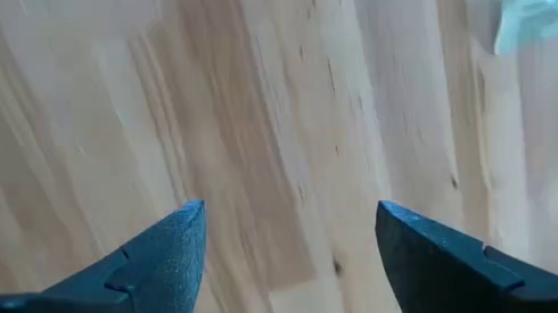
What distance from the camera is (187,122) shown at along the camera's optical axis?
0.197 meters

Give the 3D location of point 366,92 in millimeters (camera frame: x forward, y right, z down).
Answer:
(210, 48, -36)

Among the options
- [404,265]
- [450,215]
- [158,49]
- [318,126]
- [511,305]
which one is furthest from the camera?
[450,215]

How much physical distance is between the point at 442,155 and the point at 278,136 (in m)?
0.103

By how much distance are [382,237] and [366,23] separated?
0.443 ft

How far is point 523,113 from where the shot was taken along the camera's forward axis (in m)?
0.233

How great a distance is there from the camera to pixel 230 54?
0.191 m

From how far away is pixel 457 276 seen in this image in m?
0.072

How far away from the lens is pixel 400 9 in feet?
0.658

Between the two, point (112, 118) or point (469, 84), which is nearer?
point (112, 118)

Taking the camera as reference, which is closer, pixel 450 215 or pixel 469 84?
pixel 469 84

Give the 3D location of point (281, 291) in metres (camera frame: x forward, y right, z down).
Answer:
(0.239, 0.001, 0.087)

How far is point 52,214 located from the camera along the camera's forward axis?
19.8cm

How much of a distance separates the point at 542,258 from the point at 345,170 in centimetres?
16.7

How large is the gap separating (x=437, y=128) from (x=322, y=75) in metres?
0.079

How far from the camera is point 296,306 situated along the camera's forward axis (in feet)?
0.802

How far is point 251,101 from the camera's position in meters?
0.200

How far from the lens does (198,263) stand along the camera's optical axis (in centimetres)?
9.5

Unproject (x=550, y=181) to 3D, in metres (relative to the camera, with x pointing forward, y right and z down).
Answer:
(0.252, 0.178, 0.016)

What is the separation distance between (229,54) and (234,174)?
66 millimetres

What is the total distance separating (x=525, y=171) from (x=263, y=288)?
0.184 metres

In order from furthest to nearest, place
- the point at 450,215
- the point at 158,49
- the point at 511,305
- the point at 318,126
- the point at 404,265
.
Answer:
1. the point at 450,215
2. the point at 318,126
3. the point at 158,49
4. the point at 404,265
5. the point at 511,305

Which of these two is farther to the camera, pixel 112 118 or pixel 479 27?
pixel 479 27
